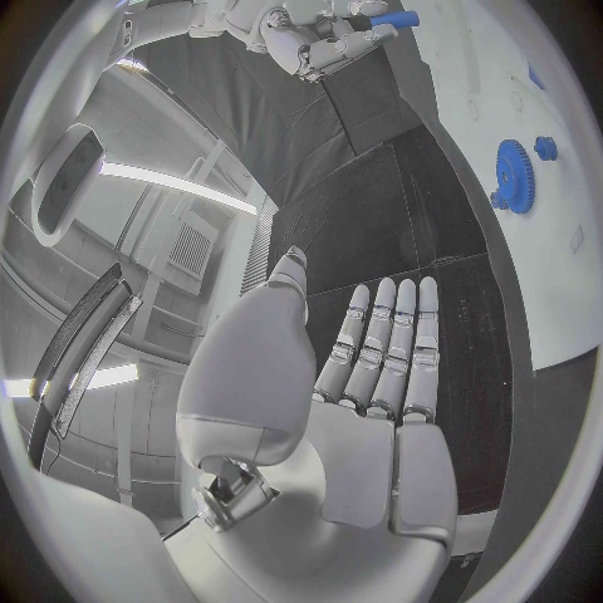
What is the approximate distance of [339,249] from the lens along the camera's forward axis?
868mm

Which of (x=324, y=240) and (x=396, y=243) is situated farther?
(x=324, y=240)

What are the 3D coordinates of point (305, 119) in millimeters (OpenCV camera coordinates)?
(5, -919, 849)

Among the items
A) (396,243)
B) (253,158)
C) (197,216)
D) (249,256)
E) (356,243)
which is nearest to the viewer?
(396,243)

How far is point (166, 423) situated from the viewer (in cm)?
149.6

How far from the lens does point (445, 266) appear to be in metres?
0.54

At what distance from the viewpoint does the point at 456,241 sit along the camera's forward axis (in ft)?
1.68

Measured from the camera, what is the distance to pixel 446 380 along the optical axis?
1.493 feet

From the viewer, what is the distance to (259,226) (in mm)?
1670

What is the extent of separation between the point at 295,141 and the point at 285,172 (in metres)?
0.24

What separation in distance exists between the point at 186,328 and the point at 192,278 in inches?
19.61

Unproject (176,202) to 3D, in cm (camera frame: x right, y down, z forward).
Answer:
(-156.2, -97.0, 161.0)

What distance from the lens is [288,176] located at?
120.6 cm

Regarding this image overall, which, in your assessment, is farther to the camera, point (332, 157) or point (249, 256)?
point (249, 256)

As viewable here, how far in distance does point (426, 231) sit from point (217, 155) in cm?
271.0

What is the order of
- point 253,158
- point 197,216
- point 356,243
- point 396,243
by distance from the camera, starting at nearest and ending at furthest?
point 396,243
point 356,243
point 253,158
point 197,216

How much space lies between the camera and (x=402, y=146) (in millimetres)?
722

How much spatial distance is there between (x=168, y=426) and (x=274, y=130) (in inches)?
105.64

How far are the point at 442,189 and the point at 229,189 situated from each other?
8.931 ft

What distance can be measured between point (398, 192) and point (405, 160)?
18.8 centimetres

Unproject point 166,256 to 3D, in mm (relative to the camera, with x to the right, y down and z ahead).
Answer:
(-1463, -386, 1443)

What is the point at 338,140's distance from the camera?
92.1 centimetres

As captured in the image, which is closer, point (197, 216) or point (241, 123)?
point (241, 123)
